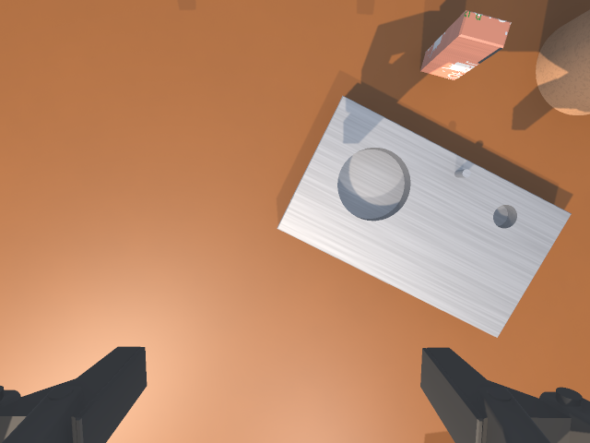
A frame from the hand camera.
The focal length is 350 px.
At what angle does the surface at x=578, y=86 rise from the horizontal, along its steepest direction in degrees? about 90 deg
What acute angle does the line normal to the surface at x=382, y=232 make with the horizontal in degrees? about 90 deg
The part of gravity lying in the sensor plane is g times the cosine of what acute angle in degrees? about 83 deg
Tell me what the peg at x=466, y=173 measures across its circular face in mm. about 5 millimeters
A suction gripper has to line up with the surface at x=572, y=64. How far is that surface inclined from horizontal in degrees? about 90 deg
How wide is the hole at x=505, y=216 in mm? about 14 millimeters
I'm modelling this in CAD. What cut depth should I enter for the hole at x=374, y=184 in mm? about 12 millimeters
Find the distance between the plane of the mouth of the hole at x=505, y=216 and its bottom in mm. about 9 millimeters
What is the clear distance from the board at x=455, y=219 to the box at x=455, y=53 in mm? about 38 millimeters
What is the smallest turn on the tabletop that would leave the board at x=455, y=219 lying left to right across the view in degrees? about 27 deg
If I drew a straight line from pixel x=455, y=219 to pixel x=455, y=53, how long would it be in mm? about 92 millimeters
